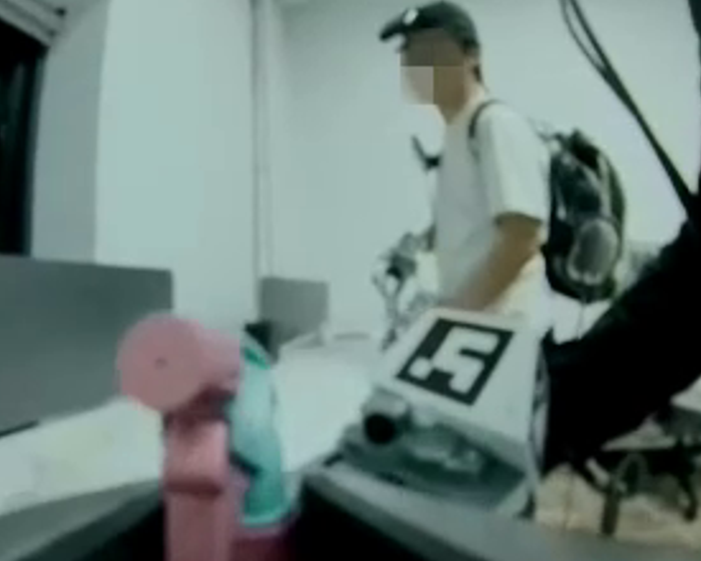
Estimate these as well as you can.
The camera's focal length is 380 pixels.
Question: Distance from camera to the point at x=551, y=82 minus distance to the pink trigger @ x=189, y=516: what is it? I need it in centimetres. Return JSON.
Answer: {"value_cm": 183.9}

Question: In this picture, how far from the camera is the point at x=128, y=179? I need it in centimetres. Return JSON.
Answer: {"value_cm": 83.2}

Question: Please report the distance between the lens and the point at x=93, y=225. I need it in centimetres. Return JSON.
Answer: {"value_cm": 71.6}

